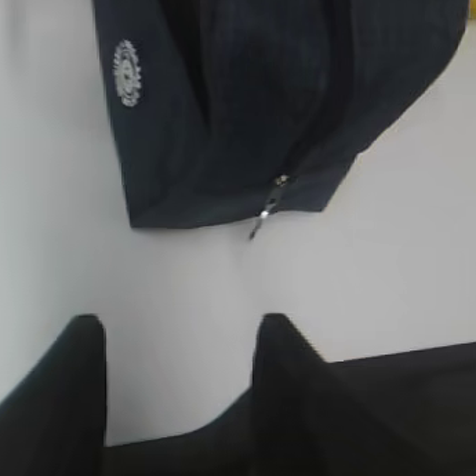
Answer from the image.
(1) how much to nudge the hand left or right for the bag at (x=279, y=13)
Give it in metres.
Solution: right 0.037
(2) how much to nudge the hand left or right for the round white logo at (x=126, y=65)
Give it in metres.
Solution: left 0.026
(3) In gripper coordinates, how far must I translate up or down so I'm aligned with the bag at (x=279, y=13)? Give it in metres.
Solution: up 0.046
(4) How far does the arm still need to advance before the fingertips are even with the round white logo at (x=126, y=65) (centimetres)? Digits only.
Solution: 25.5
